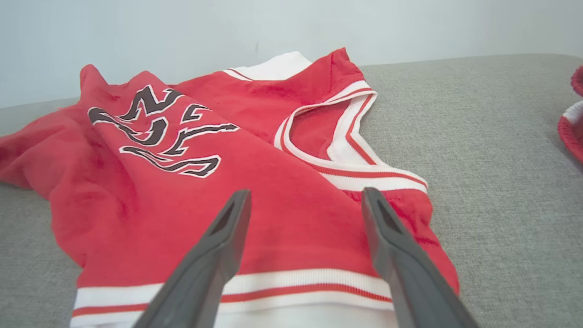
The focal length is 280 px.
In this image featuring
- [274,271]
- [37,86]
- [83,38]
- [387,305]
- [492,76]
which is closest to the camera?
[387,305]

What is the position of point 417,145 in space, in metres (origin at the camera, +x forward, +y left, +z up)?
(0.190, -0.089, 0.014)

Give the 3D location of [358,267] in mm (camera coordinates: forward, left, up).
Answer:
(118, -30, -46)

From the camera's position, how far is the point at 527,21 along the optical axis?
17.23 inches

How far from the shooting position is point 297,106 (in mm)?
251

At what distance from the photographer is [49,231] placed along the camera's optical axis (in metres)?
0.18

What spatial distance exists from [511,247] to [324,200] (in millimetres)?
95

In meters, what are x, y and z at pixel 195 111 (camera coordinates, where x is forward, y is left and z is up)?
(0.235, 0.076, 0.042)

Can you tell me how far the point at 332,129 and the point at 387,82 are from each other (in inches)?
4.73

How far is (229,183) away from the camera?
6.74 inches

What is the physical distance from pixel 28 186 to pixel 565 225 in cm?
34.7

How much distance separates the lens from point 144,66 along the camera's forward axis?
22.50 inches

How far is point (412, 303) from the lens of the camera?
0.202ft

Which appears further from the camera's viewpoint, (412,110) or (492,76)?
(492,76)

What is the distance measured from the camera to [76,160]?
182mm

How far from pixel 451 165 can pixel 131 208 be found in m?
0.20

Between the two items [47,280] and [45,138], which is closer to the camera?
[47,280]

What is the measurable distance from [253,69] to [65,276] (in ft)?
0.87

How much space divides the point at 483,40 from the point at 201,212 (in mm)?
548

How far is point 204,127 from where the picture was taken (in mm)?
215

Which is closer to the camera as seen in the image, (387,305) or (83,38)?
(387,305)

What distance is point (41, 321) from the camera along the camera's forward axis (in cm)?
13.5

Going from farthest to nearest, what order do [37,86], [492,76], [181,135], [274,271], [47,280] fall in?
1. [37,86]
2. [492,76]
3. [181,135]
4. [47,280]
5. [274,271]
